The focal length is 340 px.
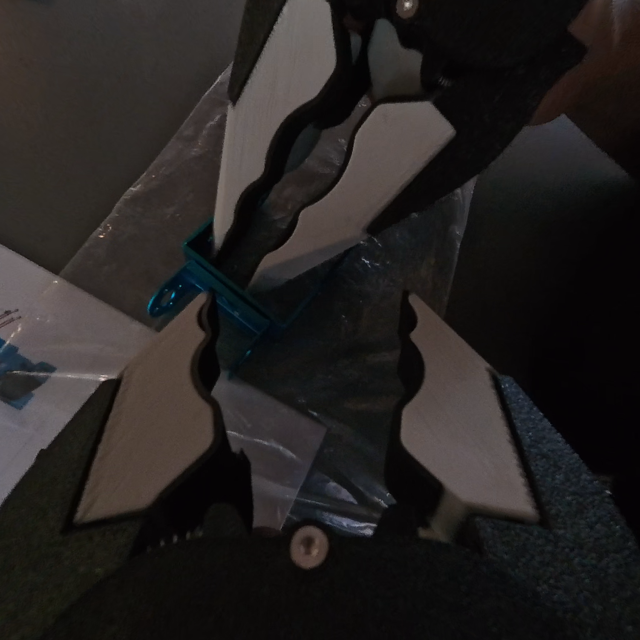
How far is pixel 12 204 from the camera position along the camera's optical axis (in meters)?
0.152

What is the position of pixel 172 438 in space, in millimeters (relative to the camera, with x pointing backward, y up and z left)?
(-71, -25, 31)

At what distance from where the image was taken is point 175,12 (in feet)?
0.714

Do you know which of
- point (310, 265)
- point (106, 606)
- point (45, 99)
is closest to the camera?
point (106, 606)

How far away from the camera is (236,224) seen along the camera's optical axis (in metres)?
0.137

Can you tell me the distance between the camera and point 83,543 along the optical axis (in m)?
0.054

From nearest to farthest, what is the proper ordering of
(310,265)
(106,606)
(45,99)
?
(106,606) → (310,265) → (45,99)

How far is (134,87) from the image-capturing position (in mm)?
191

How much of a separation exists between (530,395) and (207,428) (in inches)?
7.32

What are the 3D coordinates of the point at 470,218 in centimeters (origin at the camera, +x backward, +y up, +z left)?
(-22.6, 6.6, -9.7)

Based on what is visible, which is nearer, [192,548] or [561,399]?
[192,548]

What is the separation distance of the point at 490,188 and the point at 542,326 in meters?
0.100

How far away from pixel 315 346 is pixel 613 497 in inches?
6.00

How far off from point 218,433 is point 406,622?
0.046 meters

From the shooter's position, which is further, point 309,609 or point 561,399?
point 561,399

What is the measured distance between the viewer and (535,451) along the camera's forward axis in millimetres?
70

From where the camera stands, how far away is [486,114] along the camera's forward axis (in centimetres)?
10.2

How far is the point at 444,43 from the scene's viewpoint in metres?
0.096

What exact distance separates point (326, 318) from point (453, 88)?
10.5cm

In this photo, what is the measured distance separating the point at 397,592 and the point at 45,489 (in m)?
0.063

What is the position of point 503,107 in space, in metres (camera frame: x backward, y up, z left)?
(-0.100, 0.061, -0.052)

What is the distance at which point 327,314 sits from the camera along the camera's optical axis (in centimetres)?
17.5

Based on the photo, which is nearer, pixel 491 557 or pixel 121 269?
pixel 491 557
